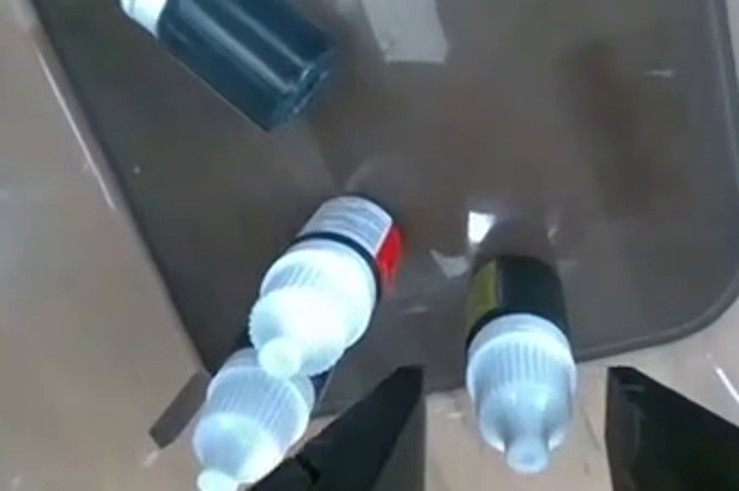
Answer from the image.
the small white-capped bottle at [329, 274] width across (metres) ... 0.017
